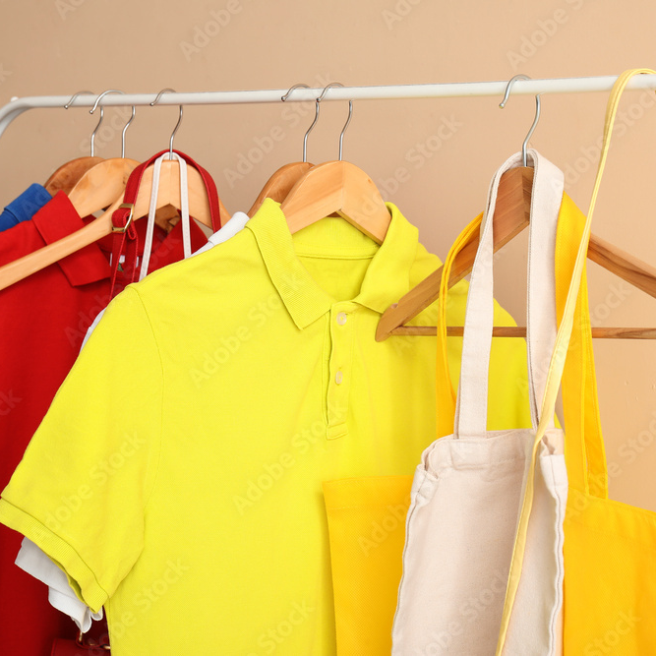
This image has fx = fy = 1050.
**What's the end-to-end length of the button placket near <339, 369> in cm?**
15.0 cm.

